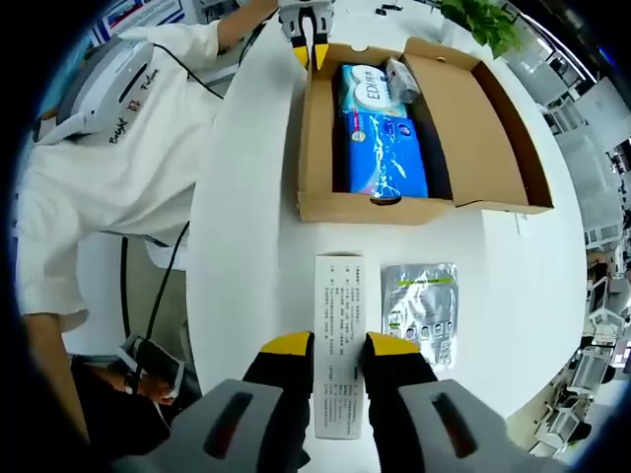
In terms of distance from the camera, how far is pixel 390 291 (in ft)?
0.817

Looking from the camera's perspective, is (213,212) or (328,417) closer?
(328,417)

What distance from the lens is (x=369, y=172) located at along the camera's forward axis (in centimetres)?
21.1

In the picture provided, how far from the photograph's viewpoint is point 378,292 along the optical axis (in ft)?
0.823

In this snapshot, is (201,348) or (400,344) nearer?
(400,344)

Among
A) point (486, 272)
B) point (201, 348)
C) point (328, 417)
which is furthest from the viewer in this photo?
point (486, 272)

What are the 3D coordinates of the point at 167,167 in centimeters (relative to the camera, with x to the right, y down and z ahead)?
(-27.2, -12.0, 24.4)

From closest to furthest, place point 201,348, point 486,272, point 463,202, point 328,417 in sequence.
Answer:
point 328,417 < point 463,202 < point 201,348 < point 486,272

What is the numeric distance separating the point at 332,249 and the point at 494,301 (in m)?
0.289

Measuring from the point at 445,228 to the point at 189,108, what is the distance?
18.32 inches

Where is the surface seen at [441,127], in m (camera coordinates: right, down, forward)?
(0.129, -0.134, 0.196)

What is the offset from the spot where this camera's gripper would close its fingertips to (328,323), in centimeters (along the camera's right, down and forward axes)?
(-1.3, -1.3, -2.9)

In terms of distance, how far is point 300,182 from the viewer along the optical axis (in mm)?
173

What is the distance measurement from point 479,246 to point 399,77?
286 millimetres

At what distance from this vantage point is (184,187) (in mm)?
268

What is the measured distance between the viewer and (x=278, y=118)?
28.9 cm

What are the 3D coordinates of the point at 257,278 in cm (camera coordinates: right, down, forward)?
(-9.3, 4.8, 24.4)

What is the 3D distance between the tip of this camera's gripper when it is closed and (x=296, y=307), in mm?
130

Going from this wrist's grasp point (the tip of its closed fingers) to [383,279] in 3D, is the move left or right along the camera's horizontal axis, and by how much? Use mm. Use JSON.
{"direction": "right", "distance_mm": 53}

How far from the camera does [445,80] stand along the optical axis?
0.217 m

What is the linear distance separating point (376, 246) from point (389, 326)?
0.105 m

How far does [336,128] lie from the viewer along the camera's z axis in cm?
28.5

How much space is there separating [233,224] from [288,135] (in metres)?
0.156

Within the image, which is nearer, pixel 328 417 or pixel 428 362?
pixel 328 417

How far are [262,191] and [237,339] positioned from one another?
7.91 inches

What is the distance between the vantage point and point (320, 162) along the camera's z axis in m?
0.272

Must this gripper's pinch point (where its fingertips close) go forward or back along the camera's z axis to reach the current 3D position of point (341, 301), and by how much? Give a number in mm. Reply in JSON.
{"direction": "back", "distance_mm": 25}
